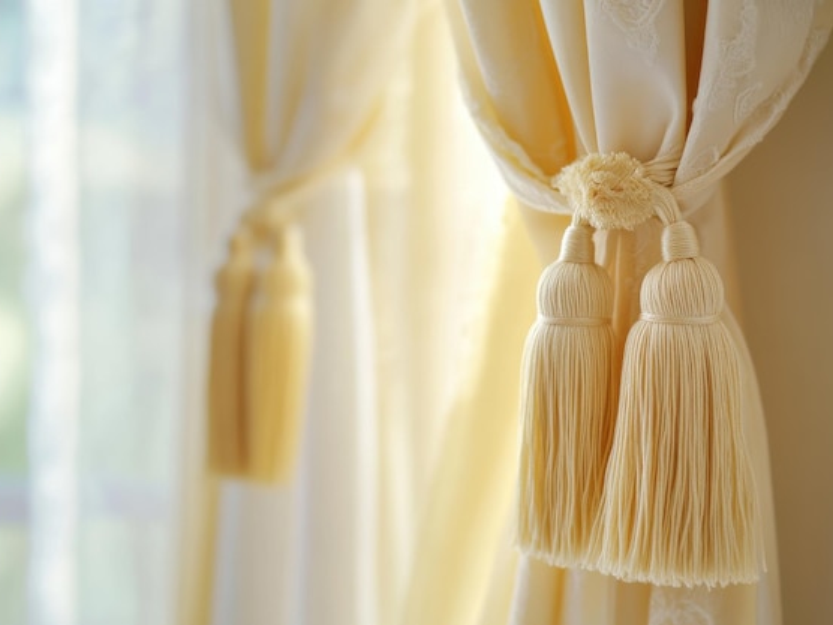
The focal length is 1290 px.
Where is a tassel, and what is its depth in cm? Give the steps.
Pixel: (680, 436)
Opposite edges: (668, 194), (677, 583)
Apparent span = √((677 - 668)² + (583 - 194)²) = 389 px
True span ≈ 15.8 cm
Depth = focal length × true span / apparent span = 1290 × 15.8 / 389 = 52.4 cm
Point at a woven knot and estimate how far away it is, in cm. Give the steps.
Pixel: (609, 191)
Opposite edges: (556, 176), (653, 203)
Apparent span = √((653 - 556)² + (203 - 176)²) = 101 px
True span ≈ 4.2 cm
Depth = focal length × true span / apparent span = 1290 × 4.2 / 101 = 53.6 cm
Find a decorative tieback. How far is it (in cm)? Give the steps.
Pixel: (659, 411)
Opposite edges: (609, 156), (653, 582)
Apparent span = √((653 - 609)² + (582 - 156)²) = 428 px
True span ≈ 17.6 cm
Depth = focal length × true span / apparent span = 1290 × 17.6 / 428 = 53.0 cm
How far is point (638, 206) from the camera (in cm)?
54.0
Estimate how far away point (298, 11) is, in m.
0.67
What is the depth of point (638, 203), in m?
0.54
